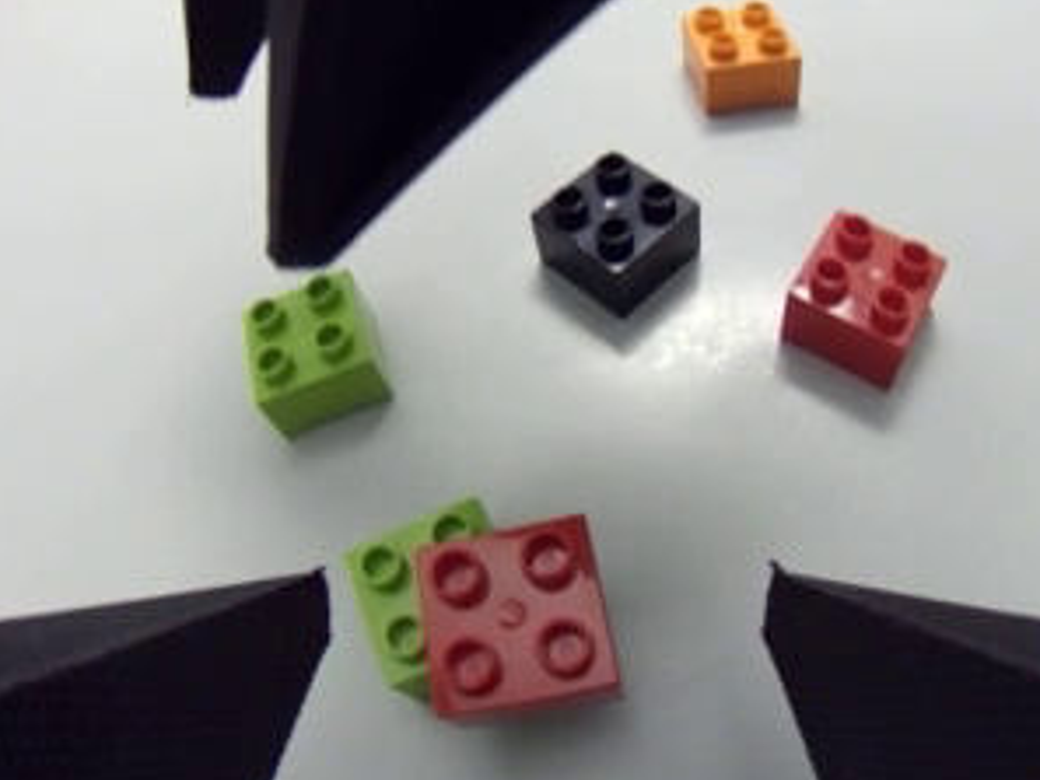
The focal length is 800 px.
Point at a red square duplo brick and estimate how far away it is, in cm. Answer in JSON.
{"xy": [520, 652], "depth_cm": 12.7}
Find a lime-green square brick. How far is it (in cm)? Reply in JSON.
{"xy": [309, 337], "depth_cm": 19.3}
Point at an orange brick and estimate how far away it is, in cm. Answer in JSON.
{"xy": [744, 61], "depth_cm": 22.2}
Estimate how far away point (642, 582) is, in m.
0.17
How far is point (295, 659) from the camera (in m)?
0.10
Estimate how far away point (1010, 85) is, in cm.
22.9
